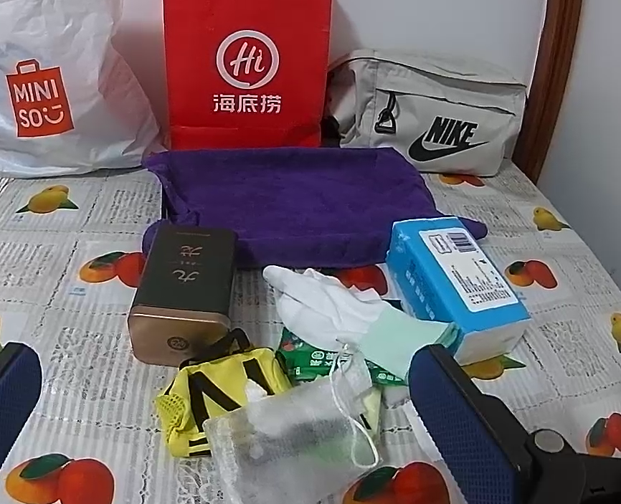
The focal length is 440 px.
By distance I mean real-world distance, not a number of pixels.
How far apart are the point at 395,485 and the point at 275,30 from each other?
0.535 meters

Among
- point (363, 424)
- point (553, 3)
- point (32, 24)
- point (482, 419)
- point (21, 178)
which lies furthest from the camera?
point (553, 3)

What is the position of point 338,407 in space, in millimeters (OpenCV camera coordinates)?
(22, 109, 297)

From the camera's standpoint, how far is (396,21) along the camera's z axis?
676 mm

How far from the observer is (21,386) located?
85 millimetres

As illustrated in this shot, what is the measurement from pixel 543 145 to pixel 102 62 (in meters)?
0.845

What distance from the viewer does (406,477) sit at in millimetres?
305

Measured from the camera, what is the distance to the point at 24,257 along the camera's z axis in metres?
0.416

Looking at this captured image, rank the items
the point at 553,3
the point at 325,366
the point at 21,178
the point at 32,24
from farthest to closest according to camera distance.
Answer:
1. the point at 553,3
2. the point at 21,178
3. the point at 32,24
4. the point at 325,366

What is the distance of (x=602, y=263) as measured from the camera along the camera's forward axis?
70.2 cm

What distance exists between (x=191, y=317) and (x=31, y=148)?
37.9 cm

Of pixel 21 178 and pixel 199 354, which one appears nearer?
pixel 199 354

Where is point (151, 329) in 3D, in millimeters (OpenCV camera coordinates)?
(-121, 62, 323)

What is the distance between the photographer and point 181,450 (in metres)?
0.280

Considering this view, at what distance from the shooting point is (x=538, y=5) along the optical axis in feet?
2.284

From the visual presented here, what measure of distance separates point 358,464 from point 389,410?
0.063 metres

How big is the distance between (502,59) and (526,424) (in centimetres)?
69.0

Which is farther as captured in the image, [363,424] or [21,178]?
[21,178]

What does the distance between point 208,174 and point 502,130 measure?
485mm

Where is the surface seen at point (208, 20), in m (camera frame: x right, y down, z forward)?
(-0.124, -0.303, 0.509)

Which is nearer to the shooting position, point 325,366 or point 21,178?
point 325,366

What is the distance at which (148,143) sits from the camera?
0.587 m

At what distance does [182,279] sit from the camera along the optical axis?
348mm
